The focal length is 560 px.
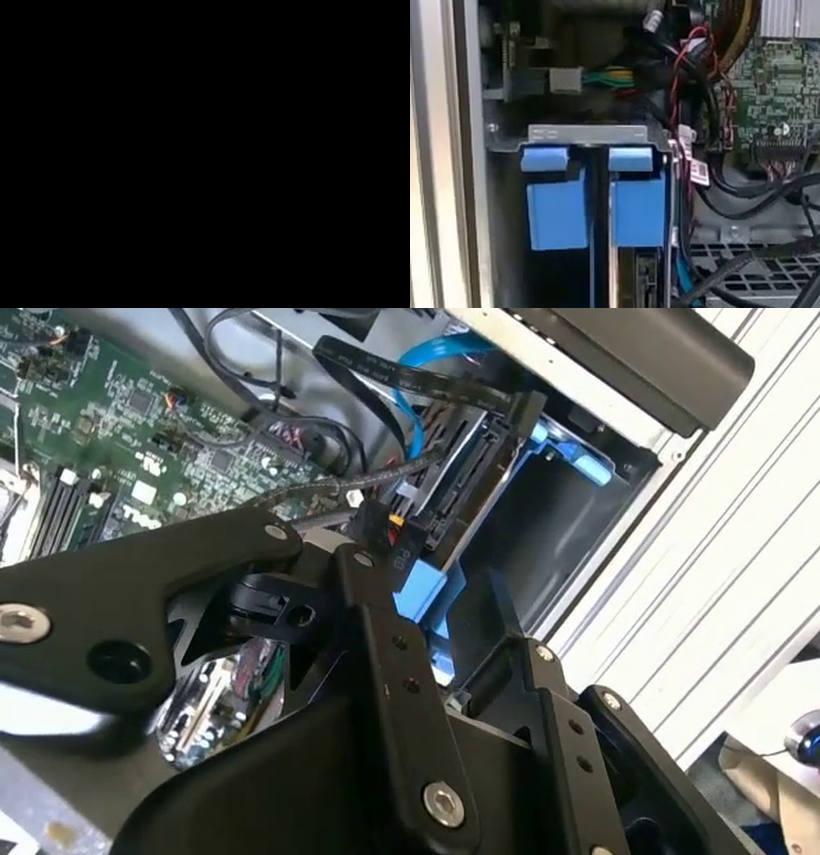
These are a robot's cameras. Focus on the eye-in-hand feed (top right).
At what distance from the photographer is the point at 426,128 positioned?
0.36m

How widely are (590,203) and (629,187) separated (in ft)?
0.07

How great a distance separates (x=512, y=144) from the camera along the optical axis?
0.694 ft

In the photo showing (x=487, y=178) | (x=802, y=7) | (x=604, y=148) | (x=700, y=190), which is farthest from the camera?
(x=700, y=190)

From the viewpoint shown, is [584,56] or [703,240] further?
[703,240]

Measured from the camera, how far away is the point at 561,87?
0.26 metres

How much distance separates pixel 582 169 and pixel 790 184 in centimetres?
17.8

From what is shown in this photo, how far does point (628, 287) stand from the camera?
0.22 meters

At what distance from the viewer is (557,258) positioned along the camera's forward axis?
14.05 inches

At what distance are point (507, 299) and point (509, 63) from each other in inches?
3.93

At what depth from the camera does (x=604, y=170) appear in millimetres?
225

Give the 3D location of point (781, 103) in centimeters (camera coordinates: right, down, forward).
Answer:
(10.4, -3.1, 33.9)

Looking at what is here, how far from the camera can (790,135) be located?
0.34 metres

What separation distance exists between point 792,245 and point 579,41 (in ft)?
0.58

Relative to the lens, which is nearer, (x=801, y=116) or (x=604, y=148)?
(x=604, y=148)

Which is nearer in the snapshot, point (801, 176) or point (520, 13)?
point (520, 13)

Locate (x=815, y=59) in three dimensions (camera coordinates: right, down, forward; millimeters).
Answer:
(123, -58, 334)

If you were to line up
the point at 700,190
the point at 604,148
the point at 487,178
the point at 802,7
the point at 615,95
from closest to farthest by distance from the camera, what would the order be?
the point at 487,178, the point at 604,148, the point at 615,95, the point at 802,7, the point at 700,190

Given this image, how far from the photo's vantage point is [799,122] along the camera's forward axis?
34.0cm

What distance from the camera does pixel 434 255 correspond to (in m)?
0.37

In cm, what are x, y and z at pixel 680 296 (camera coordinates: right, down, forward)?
(2.9, 6.4, 24.3)

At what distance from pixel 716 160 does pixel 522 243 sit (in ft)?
0.46

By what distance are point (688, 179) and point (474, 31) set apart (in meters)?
0.14
